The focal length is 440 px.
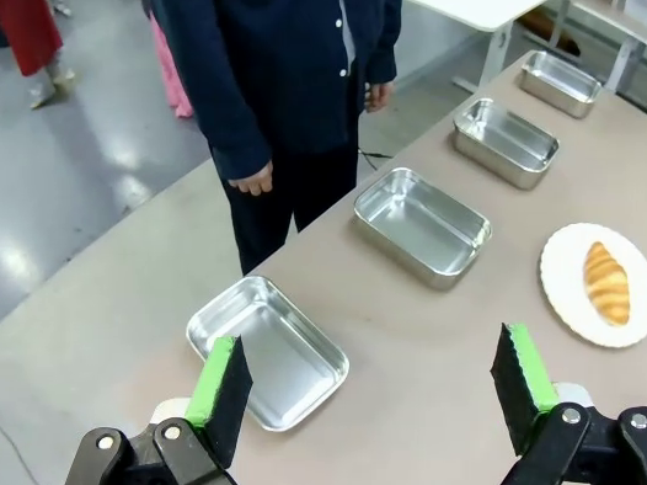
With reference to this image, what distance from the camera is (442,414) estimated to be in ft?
1.702

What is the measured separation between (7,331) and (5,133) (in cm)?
157.5

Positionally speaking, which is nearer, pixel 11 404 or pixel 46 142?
pixel 11 404

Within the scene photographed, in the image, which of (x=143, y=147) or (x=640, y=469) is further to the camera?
(x=143, y=147)

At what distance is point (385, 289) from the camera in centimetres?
63.5

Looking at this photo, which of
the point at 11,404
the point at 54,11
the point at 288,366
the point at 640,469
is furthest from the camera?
the point at 54,11

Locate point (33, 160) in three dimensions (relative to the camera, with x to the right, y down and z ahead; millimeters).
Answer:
(-1677, -472, 2167)

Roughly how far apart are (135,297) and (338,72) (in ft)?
4.360

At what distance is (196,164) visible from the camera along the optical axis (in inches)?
81.75

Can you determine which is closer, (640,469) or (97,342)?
(640,469)

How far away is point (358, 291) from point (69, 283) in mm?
1563

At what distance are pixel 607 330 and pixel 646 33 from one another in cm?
132.6

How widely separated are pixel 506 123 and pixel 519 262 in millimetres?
329

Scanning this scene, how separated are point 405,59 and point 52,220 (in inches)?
77.65

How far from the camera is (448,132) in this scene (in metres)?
0.841

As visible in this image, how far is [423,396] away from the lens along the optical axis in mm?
535

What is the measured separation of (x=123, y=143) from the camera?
2.199 meters

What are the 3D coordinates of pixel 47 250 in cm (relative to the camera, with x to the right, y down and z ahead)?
(-128.0, 3.4, 178.9)

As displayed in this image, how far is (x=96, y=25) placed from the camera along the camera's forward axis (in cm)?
328.2

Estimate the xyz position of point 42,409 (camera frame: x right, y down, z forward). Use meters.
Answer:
(-1.064, 0.620, 1.360)

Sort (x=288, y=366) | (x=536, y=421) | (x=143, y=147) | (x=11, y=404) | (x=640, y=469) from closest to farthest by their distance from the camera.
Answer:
(x=640, y=469) → (x=536, y=421) → (x=288, y=366) → (x=11, y=404) → (x=143, y=147)

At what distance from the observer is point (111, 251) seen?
5.857 feet

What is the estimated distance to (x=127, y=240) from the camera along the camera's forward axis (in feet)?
5.976
